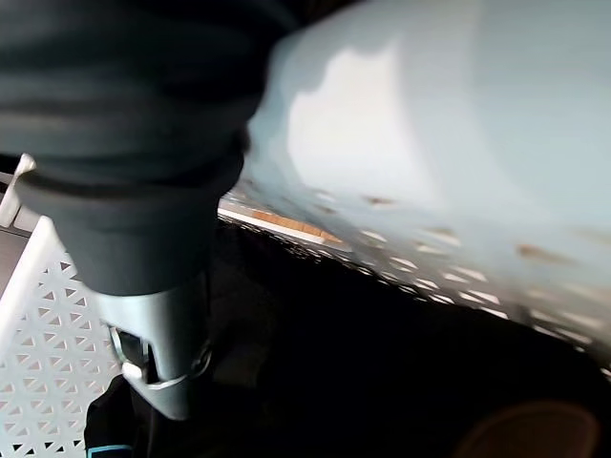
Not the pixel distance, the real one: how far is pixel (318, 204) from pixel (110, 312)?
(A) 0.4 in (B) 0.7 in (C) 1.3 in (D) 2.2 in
D
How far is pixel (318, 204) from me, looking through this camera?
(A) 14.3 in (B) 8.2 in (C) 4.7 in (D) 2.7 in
D
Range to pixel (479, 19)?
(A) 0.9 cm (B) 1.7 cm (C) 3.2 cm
C
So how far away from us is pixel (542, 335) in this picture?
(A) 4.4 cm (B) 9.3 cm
B
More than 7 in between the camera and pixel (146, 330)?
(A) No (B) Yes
A
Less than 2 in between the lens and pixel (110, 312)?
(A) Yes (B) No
B
